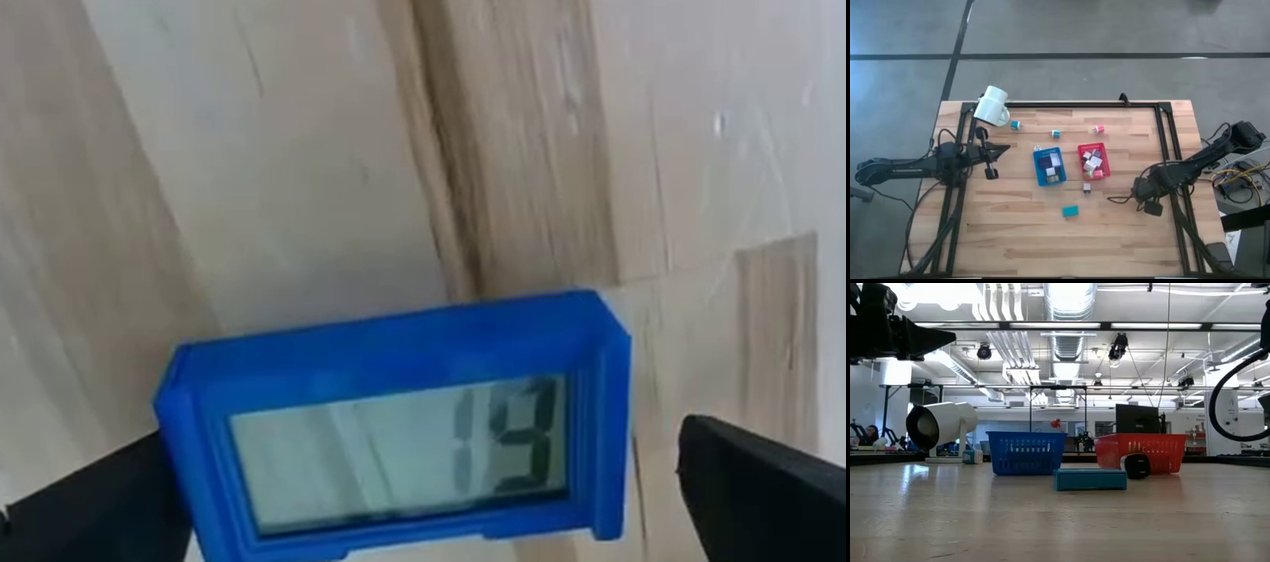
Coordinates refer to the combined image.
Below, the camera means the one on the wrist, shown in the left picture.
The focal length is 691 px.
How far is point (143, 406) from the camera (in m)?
0.11
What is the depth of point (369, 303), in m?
0.10
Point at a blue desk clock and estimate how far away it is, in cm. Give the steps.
Pixel: (396, 465)
Edge pixels: (176, 470), (629, 410)
Span in the image = √((629 - 176)² + (470 - 410)²) = 457 px
Physical span ≈ 6.3 cm
Distance = focal length · physical span / span in the image = 691 · 6.3 / 457 = 9.5 cm
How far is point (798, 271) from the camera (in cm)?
10.6
